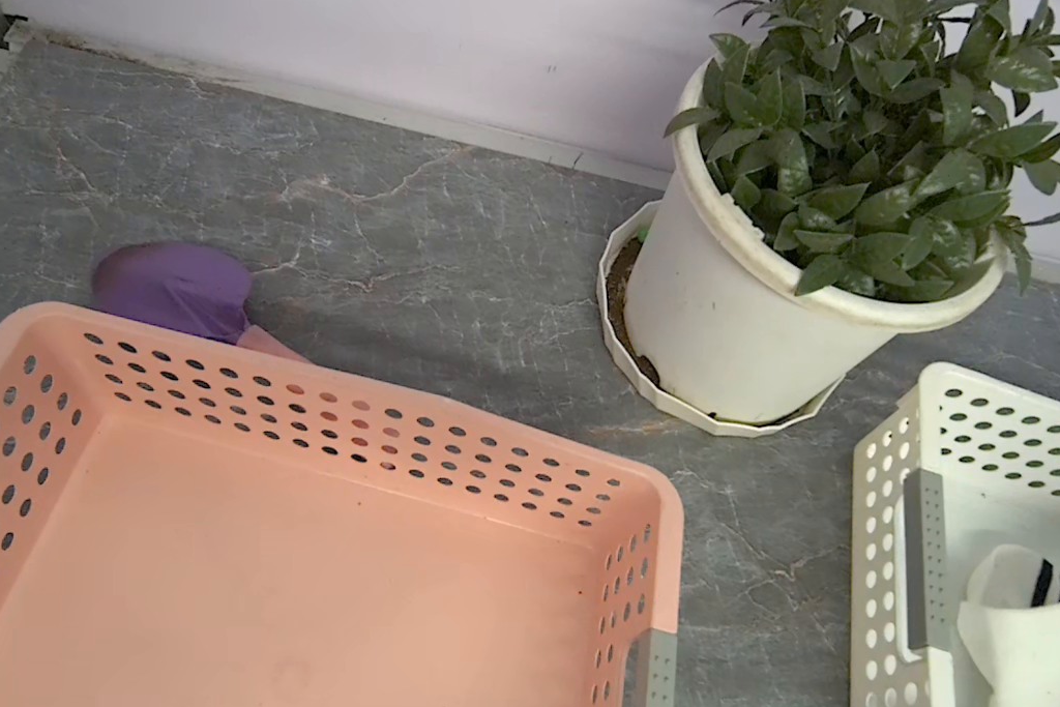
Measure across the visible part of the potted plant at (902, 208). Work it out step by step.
Actual size ≈ 16.9 cm
Edges: (680, 110), (1029, 264)
Apparent size = √((1029 - 680)² + (264 - 110)²) = 381 px
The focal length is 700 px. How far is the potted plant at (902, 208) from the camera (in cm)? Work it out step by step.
Distance from the camera = focal length · actual size / apparent size = 700 · 16.9 / 381 = 31.0 cm
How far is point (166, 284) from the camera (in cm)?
38.5
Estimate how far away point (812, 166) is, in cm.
32.1
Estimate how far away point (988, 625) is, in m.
0.357
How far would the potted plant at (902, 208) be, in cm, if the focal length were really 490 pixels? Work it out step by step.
Distance from the camera = focal length · actual size / apparent size = 490 · 16.9 / 381 = 21.7 cm
